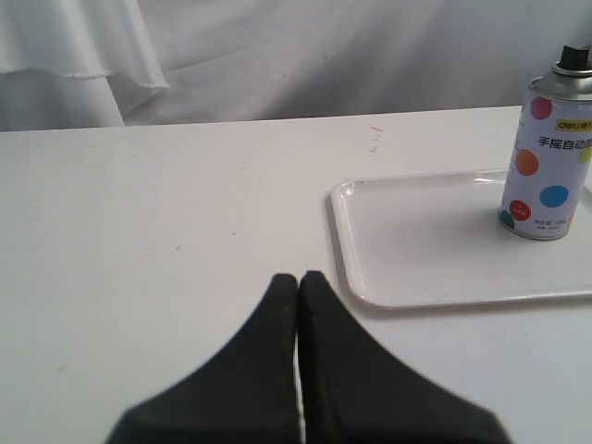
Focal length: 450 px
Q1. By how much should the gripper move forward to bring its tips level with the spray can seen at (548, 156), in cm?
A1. Roughly 26.8 centimetres

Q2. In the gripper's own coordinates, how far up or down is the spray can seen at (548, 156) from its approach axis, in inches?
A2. Down by 1.1 inches

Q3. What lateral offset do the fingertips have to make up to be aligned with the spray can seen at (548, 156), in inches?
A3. Right by 8.2 inches

